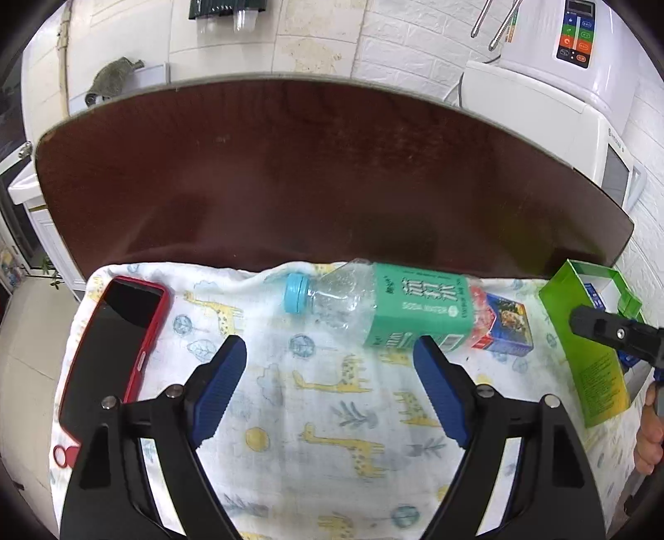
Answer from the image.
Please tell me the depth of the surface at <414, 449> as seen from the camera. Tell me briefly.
Close to 14.2cm.

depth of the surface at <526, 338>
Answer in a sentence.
The depth is 19.7cm.

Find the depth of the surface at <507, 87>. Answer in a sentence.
The camera is 30.9cm from the surface at <507, 87>.

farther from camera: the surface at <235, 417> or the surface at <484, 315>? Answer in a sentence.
The surface at <484, 315> is the more distant one.

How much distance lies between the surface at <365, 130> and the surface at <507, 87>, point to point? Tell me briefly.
Somewhere around 46.5cm.

